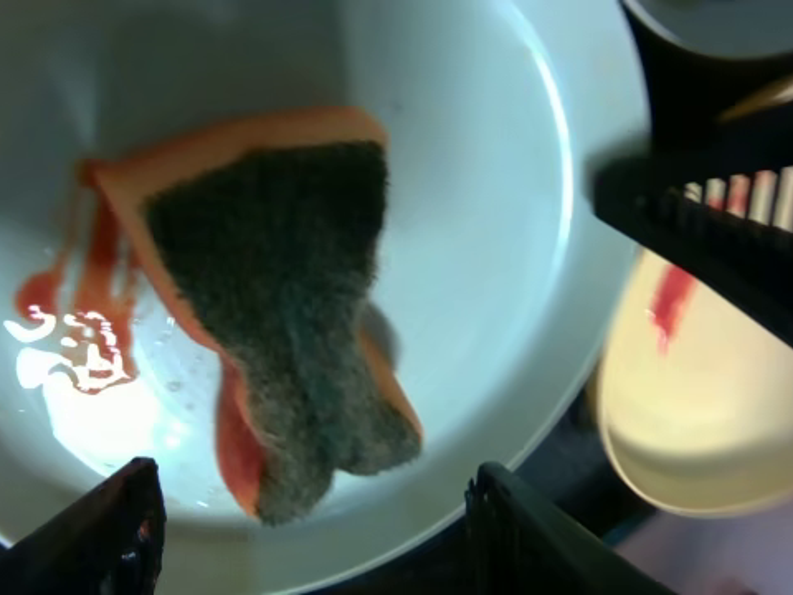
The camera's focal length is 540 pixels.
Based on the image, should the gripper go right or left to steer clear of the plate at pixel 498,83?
left

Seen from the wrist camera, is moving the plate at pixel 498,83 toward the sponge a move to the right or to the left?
left

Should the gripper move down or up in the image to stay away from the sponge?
down

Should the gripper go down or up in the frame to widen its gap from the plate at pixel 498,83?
down

